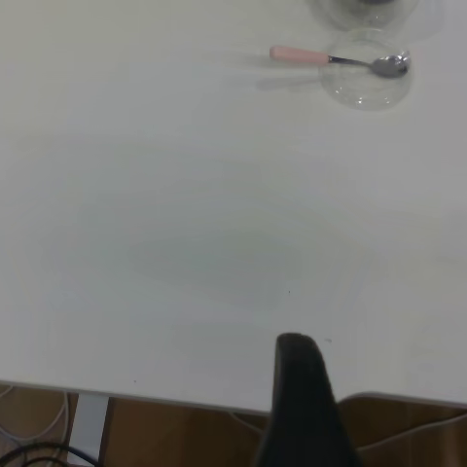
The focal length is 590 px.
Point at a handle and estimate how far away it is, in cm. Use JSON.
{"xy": [279, 53], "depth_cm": 59.3}
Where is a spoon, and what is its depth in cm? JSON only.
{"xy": [393, 65], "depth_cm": 59.0}
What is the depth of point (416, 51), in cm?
60.4
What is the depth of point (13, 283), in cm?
48.4
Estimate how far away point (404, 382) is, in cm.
46.2
